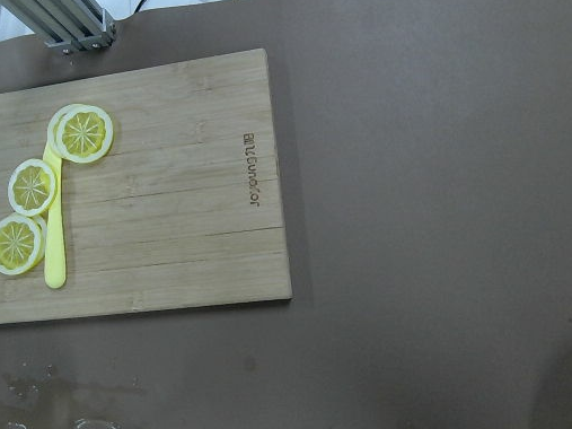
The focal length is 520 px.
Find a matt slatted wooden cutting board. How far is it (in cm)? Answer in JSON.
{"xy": [173, 219], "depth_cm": 49.5}
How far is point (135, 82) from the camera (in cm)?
52.6
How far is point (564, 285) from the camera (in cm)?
43.5
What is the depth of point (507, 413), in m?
0.43
